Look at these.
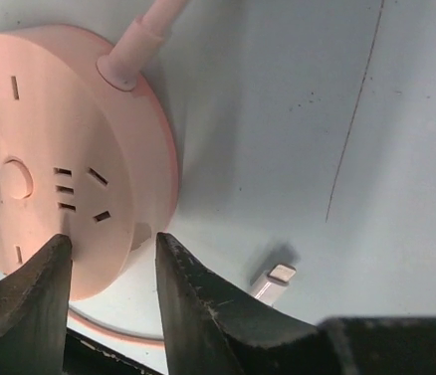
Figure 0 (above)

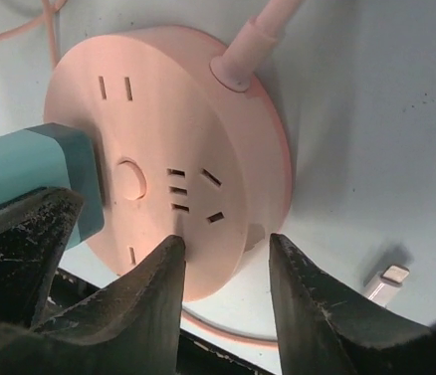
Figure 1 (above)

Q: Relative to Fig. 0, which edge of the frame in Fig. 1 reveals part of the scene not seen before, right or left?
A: Left.
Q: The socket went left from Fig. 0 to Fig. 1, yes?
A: No.
